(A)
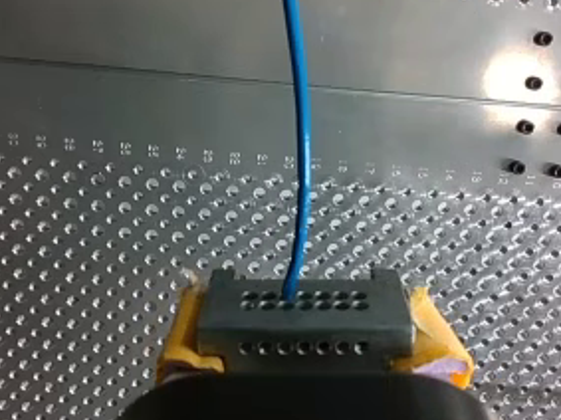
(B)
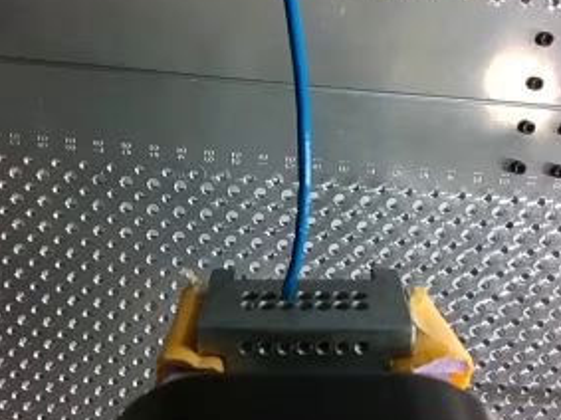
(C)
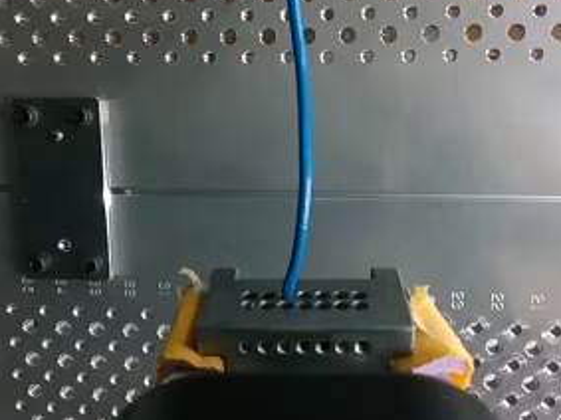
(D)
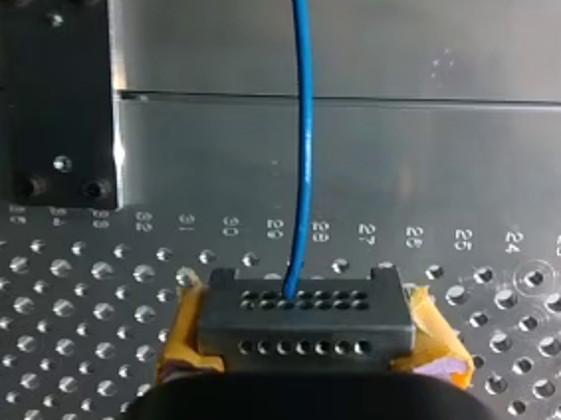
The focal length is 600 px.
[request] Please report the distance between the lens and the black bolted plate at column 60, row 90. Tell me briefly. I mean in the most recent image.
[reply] Somewhere near 25.8 cm.
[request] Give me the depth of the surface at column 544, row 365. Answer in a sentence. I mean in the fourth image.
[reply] That's 25.4 cm.
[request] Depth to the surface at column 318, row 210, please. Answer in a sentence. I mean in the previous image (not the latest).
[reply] The camera is 31.4 cm from the surface at column 318, row 210.
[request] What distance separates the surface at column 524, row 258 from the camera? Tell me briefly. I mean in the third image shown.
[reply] Roughly 30.4 cm.
